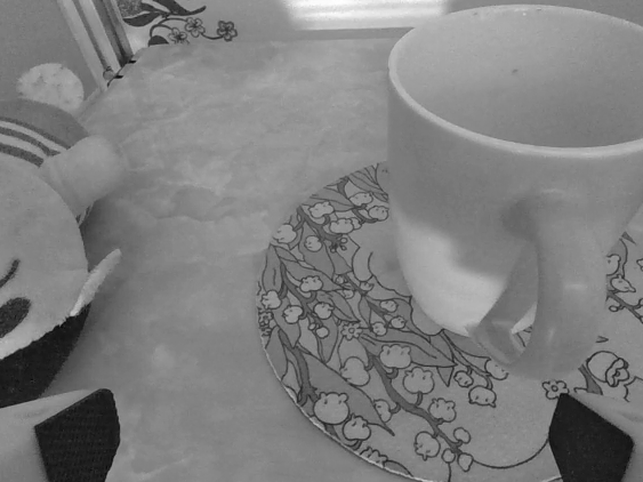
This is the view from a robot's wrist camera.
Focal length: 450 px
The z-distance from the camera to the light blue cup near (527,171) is 10.4 cm.
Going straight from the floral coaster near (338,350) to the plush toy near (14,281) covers 11.9 cm.
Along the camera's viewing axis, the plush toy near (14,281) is 14.6 cm out.
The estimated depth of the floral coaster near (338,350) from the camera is 18.5 cm.
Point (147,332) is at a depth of 20.2 cm.
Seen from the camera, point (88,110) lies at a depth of 35.4 cm.
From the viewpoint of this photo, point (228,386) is 18.1 cm away.
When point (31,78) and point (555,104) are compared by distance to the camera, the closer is point (555,104).
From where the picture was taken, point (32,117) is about 22.0 cm away.
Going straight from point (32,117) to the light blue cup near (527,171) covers 22.6 cm.
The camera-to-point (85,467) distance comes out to 8.8 cm.
